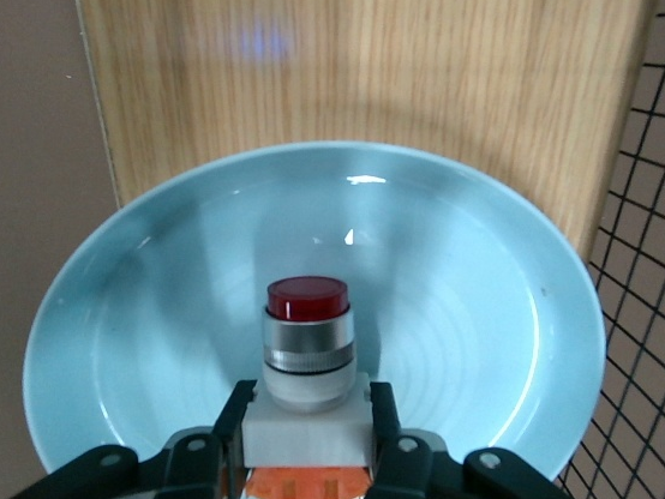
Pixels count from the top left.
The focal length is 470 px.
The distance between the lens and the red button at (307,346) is 13 cm.
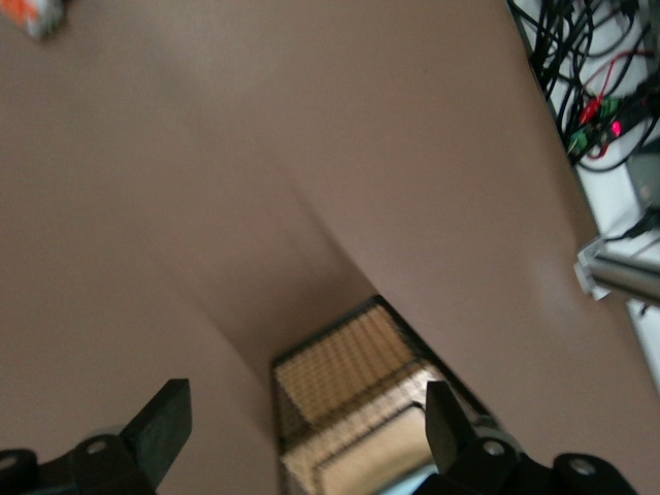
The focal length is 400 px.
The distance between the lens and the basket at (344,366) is 41 cm.
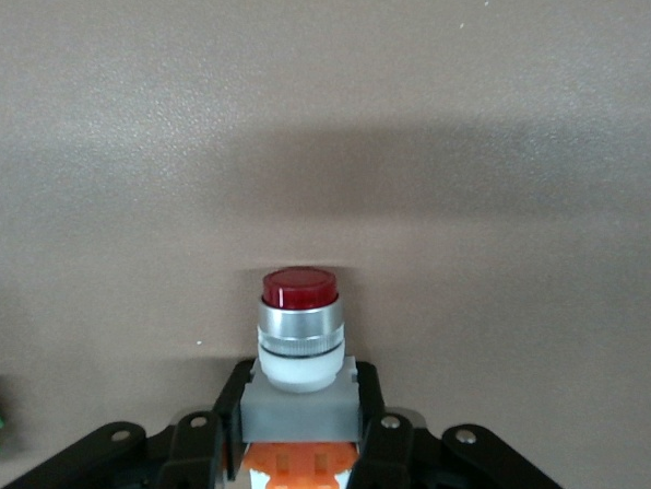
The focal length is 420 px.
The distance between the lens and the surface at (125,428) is 11 cm.
